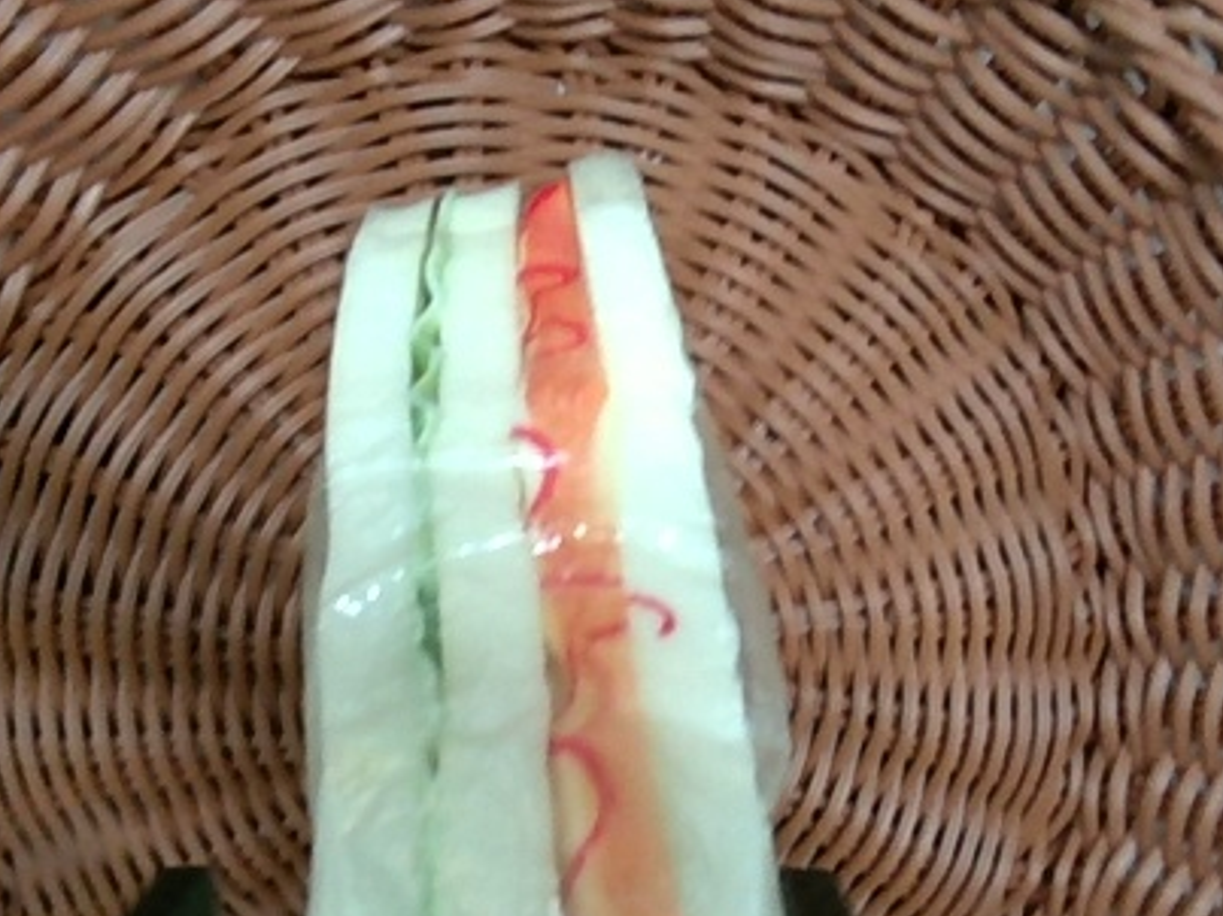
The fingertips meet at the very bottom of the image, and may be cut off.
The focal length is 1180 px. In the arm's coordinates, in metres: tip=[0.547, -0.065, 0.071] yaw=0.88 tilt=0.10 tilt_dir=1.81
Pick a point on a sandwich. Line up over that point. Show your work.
Sandwich: at (526, 699)
Going straight down, the gripper lands at: (506, 908)
Gap right in the picture ≈ 0.003 m
Gap up in the picture ≈ 0.037 m
Picture right, in the arm's axes = (cos(yaw), sin(yaw)) = (cos(0.88), sin(0.88)) = (0.637, 0.771)
Picture up, in the arm's axes = (-sin(yaw), cos(yaw)) = (-0.771, 0.637)
Move = gap right · picture right + gap up · picture up = 0.003 · (0.637, 0.771) + 0.037 · (-0.771, 0.637) = (-0.027, 0.026) m
New position = tip + move = (0.547, -0.065) + (-0.027, 0.026) = (0.520, -0.039) m
Distance to move = √((-0.027)² + 0.026²) = 0.037 m
Lined up already (within 0.02 m)? 0.037 ≥ 0.02, so no
